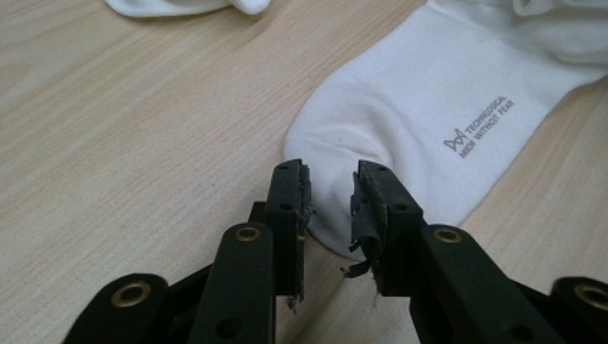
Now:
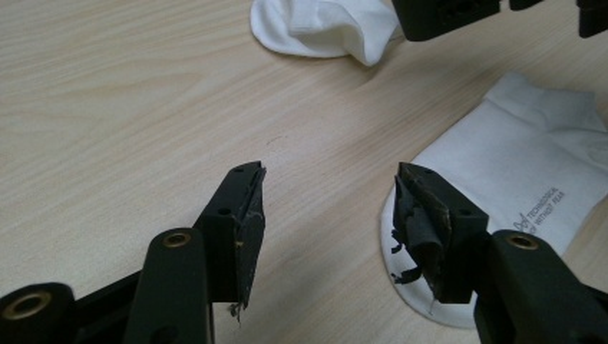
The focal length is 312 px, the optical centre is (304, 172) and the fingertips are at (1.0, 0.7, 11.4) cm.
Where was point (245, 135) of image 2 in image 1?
[91, 136]
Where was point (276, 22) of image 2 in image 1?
out of view
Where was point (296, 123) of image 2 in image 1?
[161, 108]
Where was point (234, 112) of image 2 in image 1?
[76, 107]
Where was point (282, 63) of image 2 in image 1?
[144, 31]
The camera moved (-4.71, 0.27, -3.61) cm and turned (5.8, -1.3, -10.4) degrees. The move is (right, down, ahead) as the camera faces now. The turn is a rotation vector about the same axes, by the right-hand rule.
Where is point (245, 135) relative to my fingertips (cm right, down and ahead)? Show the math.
In image 1: (91, 136)
Lens distortion: small
With the camera's turn undone = (91, 136) rotated by (-5.8, 1.3, 10.4) degrees = (111, 132)
Parallax in x = 111 − 245 = -134 px
Pixels from centre = 111 − 304 = -193 px
Depth = (focal length × move right − pixels from centre × move ahead) / parallax = (312 × (-4.71) − (-193) × (-3.61)) / (-134) = (-1469.52 − 696.73) / (-134) = -2166.25 / (-134) = 16.2 cm
Right of the camera = (x − centre x) × depth / focal length = (245 − 304) × 16.2 / 312 = -3.1 cm
Down from the camera = (y − centre y) × depth / focal length = (135 − 172) × 16.2 / 312 = -1.9 cm
Offset = (right, down, depth) − fingertips = (-3.1, -1.9, 16.2) − (1.0, 0.7, 11.4) = (-4.1, -2.6, 4.8) cm
If I closed now, would that point be between the fingertips? no
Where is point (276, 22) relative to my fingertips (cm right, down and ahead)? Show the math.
In image 1: out of view, so can't triangulate
Estimated depth ≈ 19.0 cm
Right of the camera = (x − centre x) × depth / focal length = (276 − 304) × 19.0 / 312 = -1.7 cm
Down from the camera = (y − centre y) × depth / focal length = (22 − 172) × 19.0 / 312 = -9.1 cm
Offset = (right, down, depth) − fingertips = (-1.7, -9.1, 19.0) − (1.0, 0.7, 11.4) = (-2.7, -9.8, 7.6) cm
If I closed now, would that point be between the fingertips? no
